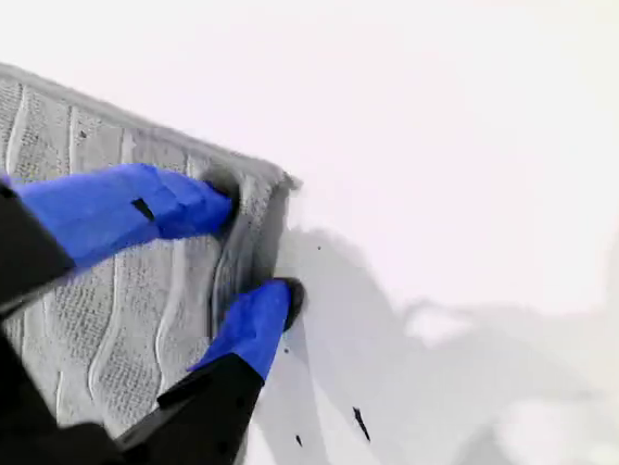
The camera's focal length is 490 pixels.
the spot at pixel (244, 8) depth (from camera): 15.5 cm
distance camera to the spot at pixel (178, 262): 17.8 cm
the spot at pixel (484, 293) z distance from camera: 12.8 cm
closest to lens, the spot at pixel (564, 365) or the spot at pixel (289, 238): the spot at pixel (564, 365)
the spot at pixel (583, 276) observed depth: 11.7 cm
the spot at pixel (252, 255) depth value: 16.1 cm
